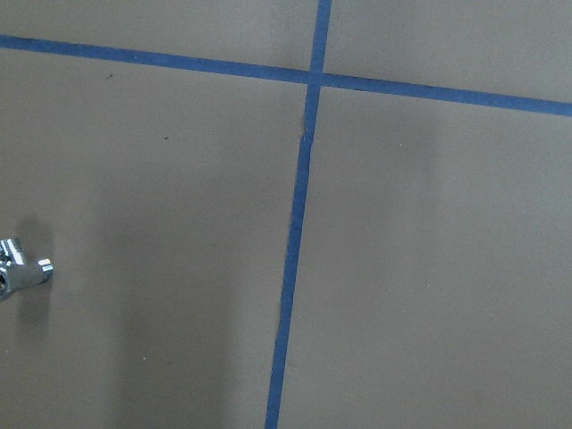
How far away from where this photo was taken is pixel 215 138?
322 mm

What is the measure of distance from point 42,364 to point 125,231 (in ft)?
0.41

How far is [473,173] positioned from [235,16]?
22.2cm

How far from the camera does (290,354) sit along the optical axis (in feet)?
1.06

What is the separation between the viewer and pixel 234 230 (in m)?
0.32

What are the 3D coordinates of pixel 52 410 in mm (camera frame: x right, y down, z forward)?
(-186, 156, 326)

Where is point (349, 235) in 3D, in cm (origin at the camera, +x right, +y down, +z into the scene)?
(4.9, 1.7, 32.3)

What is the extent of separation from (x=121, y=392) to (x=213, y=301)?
4.02 inches

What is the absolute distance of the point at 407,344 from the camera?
324 millimetres

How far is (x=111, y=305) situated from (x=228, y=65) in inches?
8.21

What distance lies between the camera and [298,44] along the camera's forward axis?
1.053ft

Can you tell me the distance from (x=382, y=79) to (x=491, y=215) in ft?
0.45

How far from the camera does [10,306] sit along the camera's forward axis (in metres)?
0.33

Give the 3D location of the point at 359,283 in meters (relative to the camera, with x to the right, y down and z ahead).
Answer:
(0.057, 0.055, 0.323)

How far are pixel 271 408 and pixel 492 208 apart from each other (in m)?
0.23

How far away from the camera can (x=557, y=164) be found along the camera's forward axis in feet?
1.05

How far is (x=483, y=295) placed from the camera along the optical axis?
1.060 feet

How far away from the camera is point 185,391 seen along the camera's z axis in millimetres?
325
